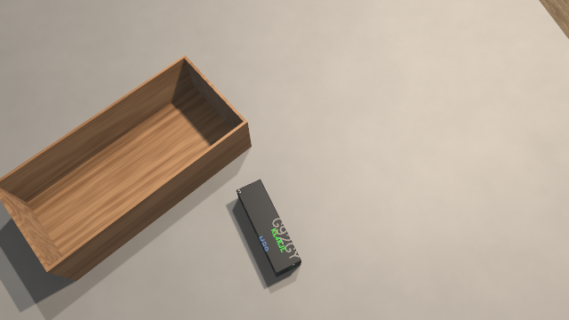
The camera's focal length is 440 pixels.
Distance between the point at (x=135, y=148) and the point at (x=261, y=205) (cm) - 18.1 cm
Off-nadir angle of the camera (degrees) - 23°
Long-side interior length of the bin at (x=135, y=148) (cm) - 24.4 cm
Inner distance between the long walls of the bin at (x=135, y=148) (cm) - 11.2 cm
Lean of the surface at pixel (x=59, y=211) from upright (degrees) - 90°
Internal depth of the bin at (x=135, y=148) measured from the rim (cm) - 6.3 cm
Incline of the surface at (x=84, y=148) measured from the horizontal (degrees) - 90°
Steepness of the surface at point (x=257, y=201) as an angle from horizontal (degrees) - 0°
